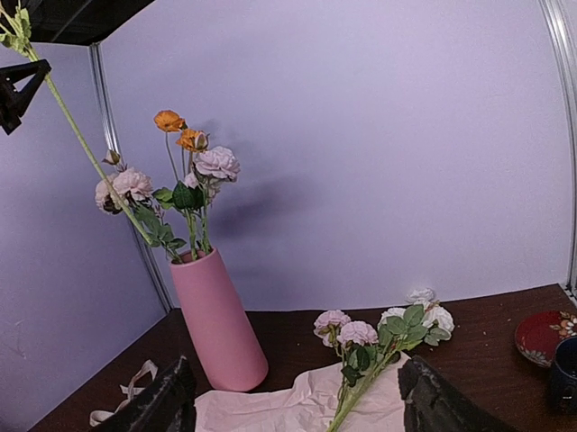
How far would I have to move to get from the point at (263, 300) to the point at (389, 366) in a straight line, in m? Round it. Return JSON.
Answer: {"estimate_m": 0.41}
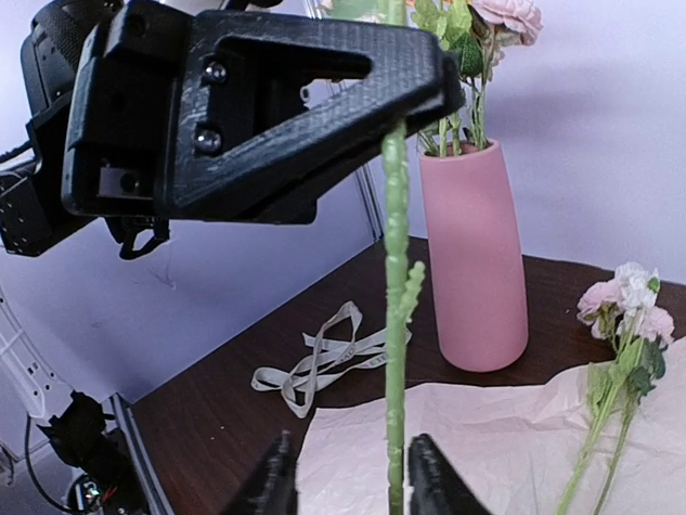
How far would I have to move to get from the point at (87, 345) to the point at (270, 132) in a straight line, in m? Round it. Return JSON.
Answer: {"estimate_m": 0.69}
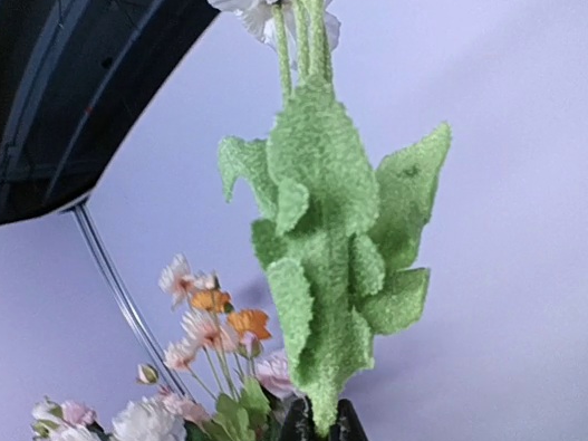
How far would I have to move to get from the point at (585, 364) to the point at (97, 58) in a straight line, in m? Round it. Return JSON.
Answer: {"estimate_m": 3.07}
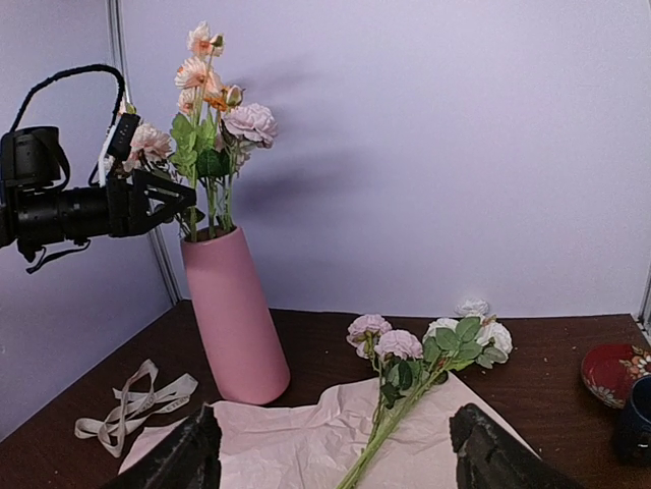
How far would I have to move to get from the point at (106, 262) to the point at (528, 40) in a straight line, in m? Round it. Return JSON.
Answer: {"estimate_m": 1.02}
